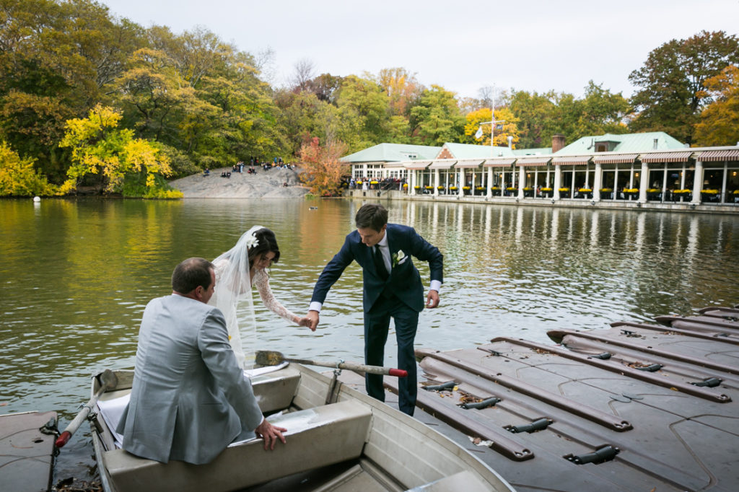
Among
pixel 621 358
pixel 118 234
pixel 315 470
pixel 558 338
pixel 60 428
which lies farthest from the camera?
pixel 118 234

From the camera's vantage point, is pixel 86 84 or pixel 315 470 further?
pixel 86 84

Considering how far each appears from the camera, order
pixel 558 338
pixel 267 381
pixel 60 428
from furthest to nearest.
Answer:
pixel 558 338
pixel 60 428
pixel 267 381

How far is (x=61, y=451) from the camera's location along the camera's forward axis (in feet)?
13.5

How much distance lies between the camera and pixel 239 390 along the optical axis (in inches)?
109

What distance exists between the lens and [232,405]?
281cm

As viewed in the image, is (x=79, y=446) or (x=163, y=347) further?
(x=79, y=446)

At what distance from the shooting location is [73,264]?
1225 cm

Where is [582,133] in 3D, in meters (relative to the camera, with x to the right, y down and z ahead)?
(22.18, -11.67, 54.50)

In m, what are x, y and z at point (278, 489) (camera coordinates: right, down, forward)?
(-0.55, 1.47, 3.17)

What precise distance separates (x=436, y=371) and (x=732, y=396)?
2.74 meters

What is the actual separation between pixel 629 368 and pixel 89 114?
46.5 metres

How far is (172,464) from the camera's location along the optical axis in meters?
2.70

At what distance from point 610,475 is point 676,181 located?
3850cm

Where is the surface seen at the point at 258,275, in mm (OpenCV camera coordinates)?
(-940, 248, 4445)

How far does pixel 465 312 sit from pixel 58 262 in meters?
9.62

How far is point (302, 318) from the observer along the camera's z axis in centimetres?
428

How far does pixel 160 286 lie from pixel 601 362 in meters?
7.87

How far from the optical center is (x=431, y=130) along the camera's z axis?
67312 mm

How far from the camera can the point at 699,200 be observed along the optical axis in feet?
111

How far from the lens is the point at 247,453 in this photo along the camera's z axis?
2.89 meters

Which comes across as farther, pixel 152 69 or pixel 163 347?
pixel 152 69

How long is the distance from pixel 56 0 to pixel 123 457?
54.9 meters
